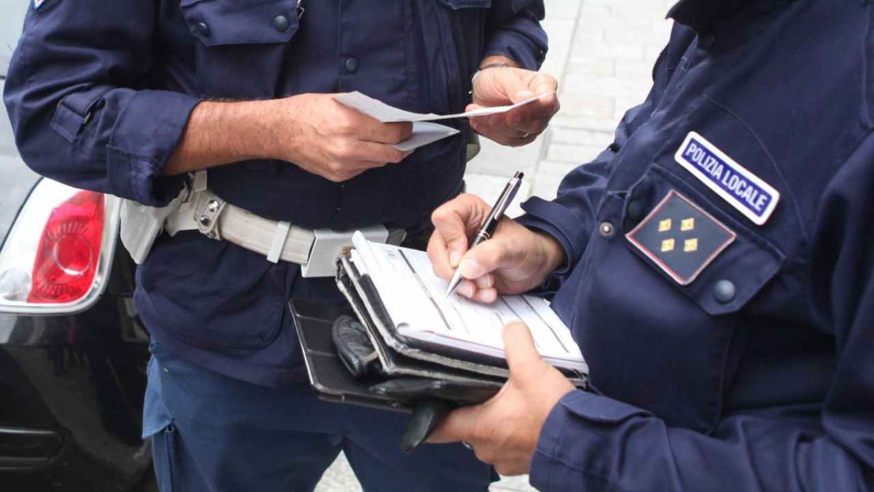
Find the true width of the silver pen at (x=489, y=223). Report lengths in inches. Leave out the unit.
Answer: 0.4
What depth does the camera see the clipboard at (x=414, y=348) at, in inches? Leave out the unit.
Answer: 39.0
Give me a length estimate for the notepad at (x=455, y=310). Report lengths in inches. Leave out the unit.
Answer: 8.4
